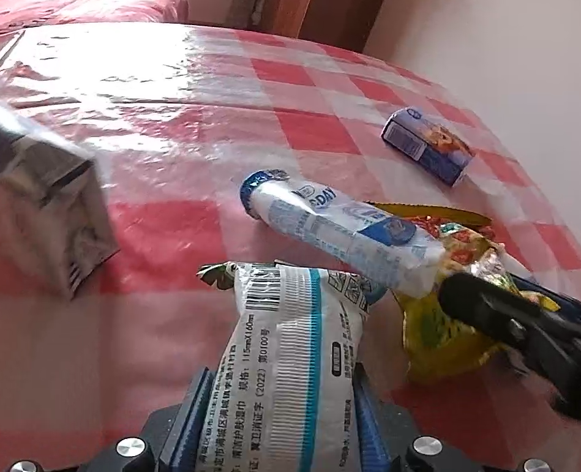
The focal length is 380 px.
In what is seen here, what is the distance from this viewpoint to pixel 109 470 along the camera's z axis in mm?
60

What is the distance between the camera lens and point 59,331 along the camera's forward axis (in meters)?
0.120

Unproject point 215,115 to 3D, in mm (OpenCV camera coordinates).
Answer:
(-52, -86, 252)

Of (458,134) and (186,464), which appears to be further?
(458,134)

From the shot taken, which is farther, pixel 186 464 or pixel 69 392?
pixel 69 392

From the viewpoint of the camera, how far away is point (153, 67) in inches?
11.38

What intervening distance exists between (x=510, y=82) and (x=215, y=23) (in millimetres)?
2084

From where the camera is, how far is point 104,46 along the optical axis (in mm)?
303

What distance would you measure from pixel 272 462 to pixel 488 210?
27.1 cm

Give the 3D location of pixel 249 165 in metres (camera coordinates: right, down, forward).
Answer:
(-0.024, -0.042, 0.221)

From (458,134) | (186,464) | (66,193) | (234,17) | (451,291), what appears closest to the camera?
(186,464)

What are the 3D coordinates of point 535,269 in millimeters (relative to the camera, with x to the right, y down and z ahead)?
(191, 20, 247)

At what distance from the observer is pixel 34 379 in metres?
0.104

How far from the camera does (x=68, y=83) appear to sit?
0.242m

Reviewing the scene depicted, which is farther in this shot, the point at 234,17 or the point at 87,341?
the point at 234,17

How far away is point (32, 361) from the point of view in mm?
108

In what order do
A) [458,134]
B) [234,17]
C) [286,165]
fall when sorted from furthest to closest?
1. [234,17]
2. [458,134]
3. [286,165]

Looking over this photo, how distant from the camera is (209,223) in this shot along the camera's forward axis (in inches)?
7.07

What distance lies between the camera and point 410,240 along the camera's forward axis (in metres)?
0.140

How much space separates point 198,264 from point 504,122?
957 millimetres

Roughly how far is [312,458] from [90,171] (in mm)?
108

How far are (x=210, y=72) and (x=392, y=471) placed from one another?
0.319m

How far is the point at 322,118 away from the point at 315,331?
0.228 meters
